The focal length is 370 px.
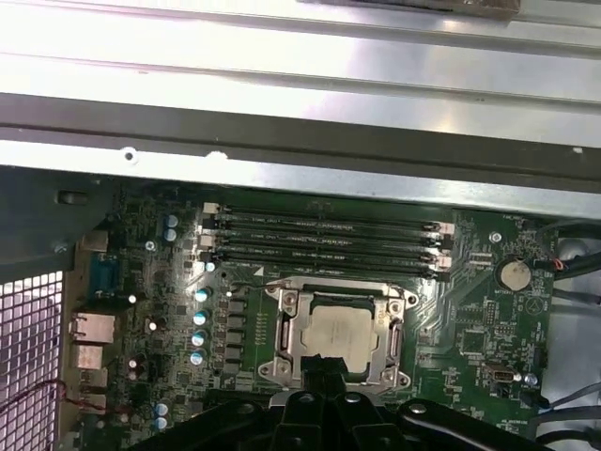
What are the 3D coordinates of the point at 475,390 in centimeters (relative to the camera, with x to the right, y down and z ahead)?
(12.2, 11.2, 25.7)

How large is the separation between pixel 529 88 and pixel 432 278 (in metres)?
0.161

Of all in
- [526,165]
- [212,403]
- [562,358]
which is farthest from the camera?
[562,358]

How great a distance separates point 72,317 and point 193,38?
0.205 meters

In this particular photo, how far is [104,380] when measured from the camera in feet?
0.779

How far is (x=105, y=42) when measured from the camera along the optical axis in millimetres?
264

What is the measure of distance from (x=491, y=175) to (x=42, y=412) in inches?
9.78

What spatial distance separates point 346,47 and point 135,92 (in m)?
0.156

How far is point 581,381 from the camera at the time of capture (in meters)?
0.272

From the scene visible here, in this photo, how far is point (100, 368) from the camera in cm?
22.5

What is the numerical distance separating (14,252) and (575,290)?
349 millimetres

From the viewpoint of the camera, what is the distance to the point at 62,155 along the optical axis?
98mm

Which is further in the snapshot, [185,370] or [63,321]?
[185,370]

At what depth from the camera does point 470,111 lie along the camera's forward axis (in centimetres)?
27.3

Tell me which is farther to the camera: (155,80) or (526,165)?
(155,80)

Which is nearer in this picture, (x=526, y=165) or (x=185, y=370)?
(x=526, y=165)

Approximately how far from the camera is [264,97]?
0.270 m

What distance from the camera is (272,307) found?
252 mm

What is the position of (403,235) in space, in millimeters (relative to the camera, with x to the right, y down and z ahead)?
(69, 4, 250)

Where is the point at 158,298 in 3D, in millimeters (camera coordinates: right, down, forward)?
(-97, 46, 252)

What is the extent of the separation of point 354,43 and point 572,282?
0.238m

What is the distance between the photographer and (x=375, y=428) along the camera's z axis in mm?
94

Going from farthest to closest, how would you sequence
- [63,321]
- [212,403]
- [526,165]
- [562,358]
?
[562,358]
[212,403]
[63,321]
[526,165]
